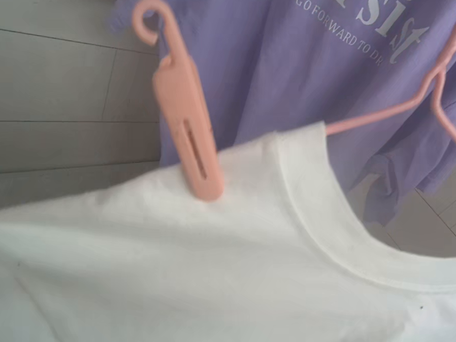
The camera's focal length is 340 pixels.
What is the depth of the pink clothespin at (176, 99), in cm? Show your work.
True span ≈ 1.8 cm
Edge pixels: (159, 105), (202, 91)
Apparent span = sqrt((202 - 159)^2 + (105 - 91)^2) = 45 px
Distance from the camera = focal length * true span / apparent span = 340 * 1.8 / 45 = 13.6 cm
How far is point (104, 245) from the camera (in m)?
0.16
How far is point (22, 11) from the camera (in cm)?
39.2
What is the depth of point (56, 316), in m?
0.17
